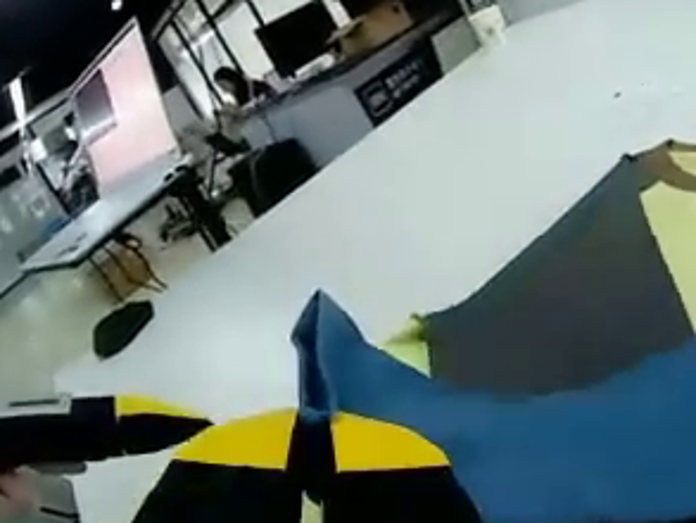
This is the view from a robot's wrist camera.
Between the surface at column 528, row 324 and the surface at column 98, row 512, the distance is 0.307 meters.
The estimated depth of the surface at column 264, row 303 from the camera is 0.480 meters.
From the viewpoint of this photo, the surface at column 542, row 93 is 0.578 meters away.
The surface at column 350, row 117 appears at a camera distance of 2.354 meters.
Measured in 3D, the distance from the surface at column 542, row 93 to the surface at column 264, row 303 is 0.422 meters.
